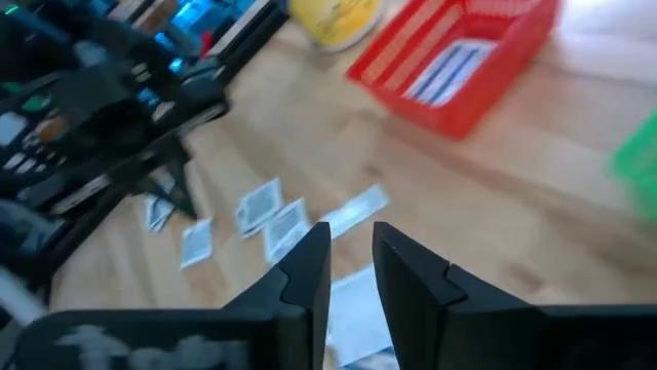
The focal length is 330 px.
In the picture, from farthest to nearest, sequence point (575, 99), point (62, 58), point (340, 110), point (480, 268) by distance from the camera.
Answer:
point (340, 110)
point (62, 58)
point (575, 99)
point (480, 268)

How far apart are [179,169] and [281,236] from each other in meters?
0.11

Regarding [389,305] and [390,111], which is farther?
[390,111]

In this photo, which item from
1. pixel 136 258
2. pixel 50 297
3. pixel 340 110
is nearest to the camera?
pixel 340 110

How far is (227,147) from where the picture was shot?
0.46m

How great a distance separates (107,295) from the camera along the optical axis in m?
0.43

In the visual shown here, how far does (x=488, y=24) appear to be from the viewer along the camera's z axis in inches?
12.07

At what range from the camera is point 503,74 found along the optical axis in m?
0.25

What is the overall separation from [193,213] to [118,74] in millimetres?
123

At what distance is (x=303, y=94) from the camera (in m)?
0.42

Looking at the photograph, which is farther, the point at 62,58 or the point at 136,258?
the point at 136,258

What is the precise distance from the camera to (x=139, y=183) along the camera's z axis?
11.32 inches

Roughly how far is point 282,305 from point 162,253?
405mm

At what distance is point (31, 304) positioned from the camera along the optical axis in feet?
1.57

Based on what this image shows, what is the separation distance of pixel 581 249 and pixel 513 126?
3.90 inches

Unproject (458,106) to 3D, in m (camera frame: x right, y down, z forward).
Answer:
(0.091, -0.053, 0.229)

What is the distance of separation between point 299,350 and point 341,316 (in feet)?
0.68

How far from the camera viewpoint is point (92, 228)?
1.814 feet

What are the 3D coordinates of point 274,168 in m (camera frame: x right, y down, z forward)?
(-0.057, -0.018, 0.375)

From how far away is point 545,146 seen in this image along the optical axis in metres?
0.23

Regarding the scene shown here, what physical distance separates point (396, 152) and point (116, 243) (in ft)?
1.43

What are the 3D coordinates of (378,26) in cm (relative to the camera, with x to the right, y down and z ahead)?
(6.4, -19.2, 40.6)

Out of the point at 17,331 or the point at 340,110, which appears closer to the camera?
the point at 340,110
